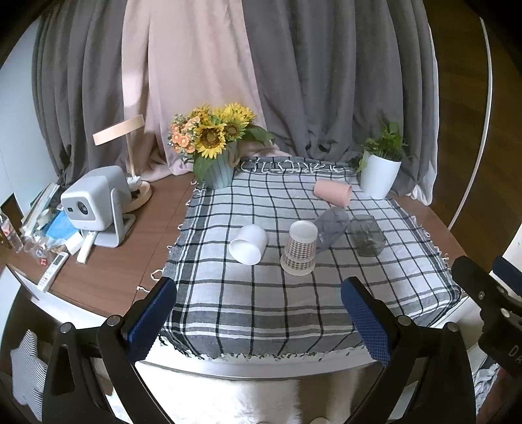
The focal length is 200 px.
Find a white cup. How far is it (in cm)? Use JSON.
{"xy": [247, 248], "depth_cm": 38.1}
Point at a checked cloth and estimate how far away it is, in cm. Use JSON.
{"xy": [231, 308], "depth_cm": 32.9}
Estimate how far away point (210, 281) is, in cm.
37.5
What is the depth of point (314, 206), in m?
0.57
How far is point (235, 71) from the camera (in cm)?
51.2
